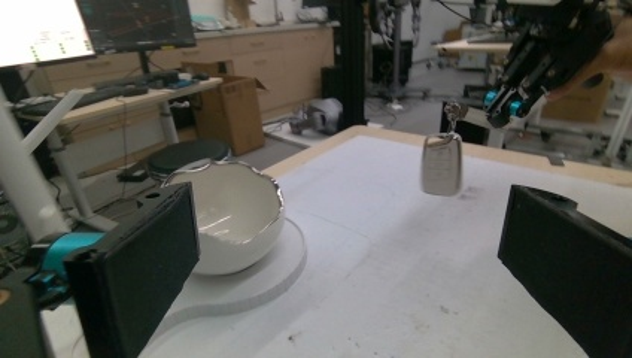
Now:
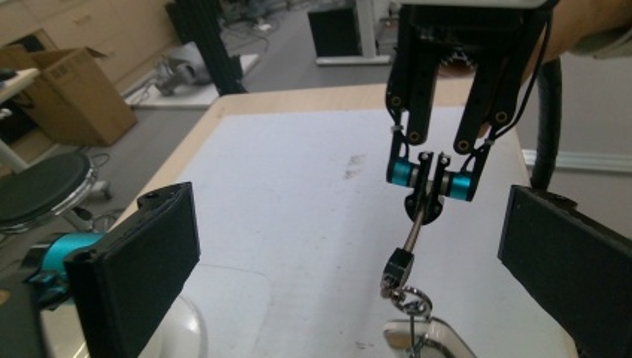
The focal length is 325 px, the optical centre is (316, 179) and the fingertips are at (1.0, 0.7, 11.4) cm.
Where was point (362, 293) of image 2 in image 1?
[455, 275]
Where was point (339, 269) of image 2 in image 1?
[437, 254]
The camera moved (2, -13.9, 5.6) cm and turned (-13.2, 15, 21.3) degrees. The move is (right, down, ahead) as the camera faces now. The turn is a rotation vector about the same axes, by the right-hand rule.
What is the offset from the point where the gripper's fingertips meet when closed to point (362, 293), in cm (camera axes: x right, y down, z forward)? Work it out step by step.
In image 1: (455, 275)
Lens distortion: small
With the camera's turn undone = (455, 275) rotated by (13.2, -15, -21.3) degrees = (371, 158)
Disparity in y = 158 - 293 = -135 px
Pixels from centre = 158 - 179 = -21 px
Depth = (focal length × move down - pixels from centre × move ahead) / disparity = (325 × (-13.9) - (-21) × 5.6) / (-135) = (-4517.5 - (-117.6)) / (-135) = -4399.9 / (-135) = 32.6 cm
Right of the camera = (x - centre x) × depth / focal length = (362 - 316) × 32.6 / 325 = 4.6 cm
Down from the camera = (y - centre y) × depth / focal length = (293 - 179) × 32.6 / 325 = 11.4 cm
From the fingertips = (right, down, depth) - fingertips = (4.6, 11.4, 32.6) - (1.0, 0.7, 11.4) = (3.6, 10.7, 21.2) cm
Would the fingertips close on that exact spot? no
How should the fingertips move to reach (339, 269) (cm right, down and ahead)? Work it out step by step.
In image 1: (437, 254)
Lens distortion: small
With the camera's turn undone = (437, 254) rotated by (13.2, -15, -21.3) degrees = (351, 147)
Disparity in y = 147 - 269 = -122 px
Pixels from centre = 147 - 179 = -32 px
Depth = (focal length × move down - pixels from centre × move ahead) / disparity = (325 × (-13.9) - (-32) × 5.6) / (-122) = (-4517.5 - (-179.2)) / (-122) = -4338.3 / (-122) = 35.6 cm
Right of the camera = (x - centre x) × depth / focal length = (339 - 316) × 35.6 / 325 = 2.5 cm
Down from the camera = (y - centre y) × depth / focal length = (269 - 179) × 35.6 / 325 = 9.9 cm
From the fingertips = (right, down, depth) - fingertips = (2.5, 9.9, 35.6) - (1.0, 0.7, 11.4) = (1.5, 9.2, 24.2) cm
Would the fingertips close on that exact spot? no
